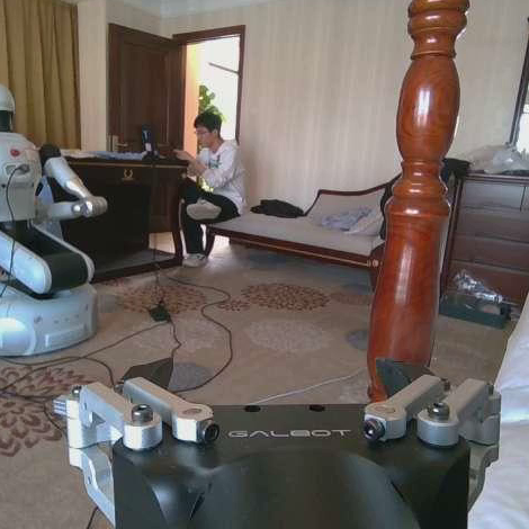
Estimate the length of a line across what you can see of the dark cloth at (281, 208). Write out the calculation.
Real size ~ 42.8 cm
Edge pixels: (259, 204), (304, 213)
Size in the image = sqrt((304 - 259)**2 + (213 - 204)**2) = 46 px
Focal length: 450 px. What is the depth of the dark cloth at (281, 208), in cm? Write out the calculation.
Depth = focal length * real size / size in the image = 450 * 42.8 / 46 = 418.7 cm
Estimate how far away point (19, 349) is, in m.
1.824
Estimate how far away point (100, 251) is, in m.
3.219
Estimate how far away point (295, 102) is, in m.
4.029
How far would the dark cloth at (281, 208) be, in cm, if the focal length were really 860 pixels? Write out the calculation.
Depth = focal length * real size / size in the image = 860 * 42.8 / 46 = 800.2 cm
